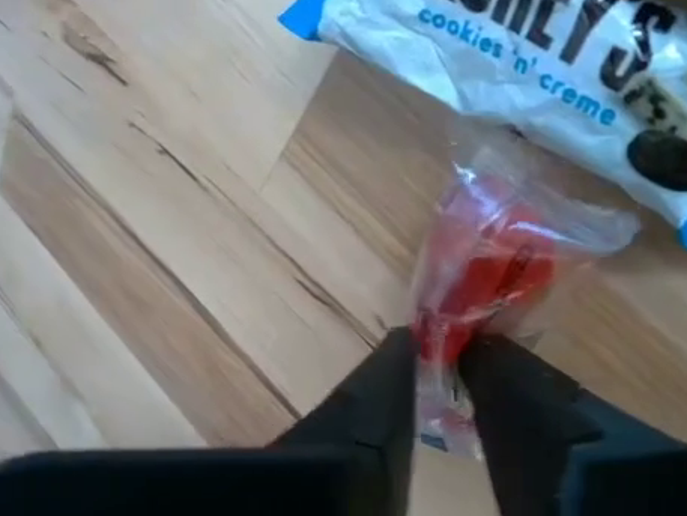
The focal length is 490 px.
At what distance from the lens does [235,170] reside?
10.9cm

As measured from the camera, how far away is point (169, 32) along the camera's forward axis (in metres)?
0.108

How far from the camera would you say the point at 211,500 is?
3.7 cm

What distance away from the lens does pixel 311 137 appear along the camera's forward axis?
0.319 feet

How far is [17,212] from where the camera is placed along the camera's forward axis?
0.500 ft

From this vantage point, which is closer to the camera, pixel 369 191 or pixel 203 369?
pixel 369 191

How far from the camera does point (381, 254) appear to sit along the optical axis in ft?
0.316

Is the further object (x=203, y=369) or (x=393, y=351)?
(x=203, y=369)

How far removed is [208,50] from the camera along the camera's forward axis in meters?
0.104

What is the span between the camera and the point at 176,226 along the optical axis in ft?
0.401

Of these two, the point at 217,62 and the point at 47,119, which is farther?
the point at 47,119

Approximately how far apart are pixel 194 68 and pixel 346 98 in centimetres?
3.7

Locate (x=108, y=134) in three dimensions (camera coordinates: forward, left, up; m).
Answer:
(0.125, 0.056, 0.030)

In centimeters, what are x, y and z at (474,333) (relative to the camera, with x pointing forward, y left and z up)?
(8.9, -2.4, -1.4)

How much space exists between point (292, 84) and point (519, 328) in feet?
0.207

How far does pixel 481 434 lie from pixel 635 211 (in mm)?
49

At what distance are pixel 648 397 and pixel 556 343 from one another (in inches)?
0.70
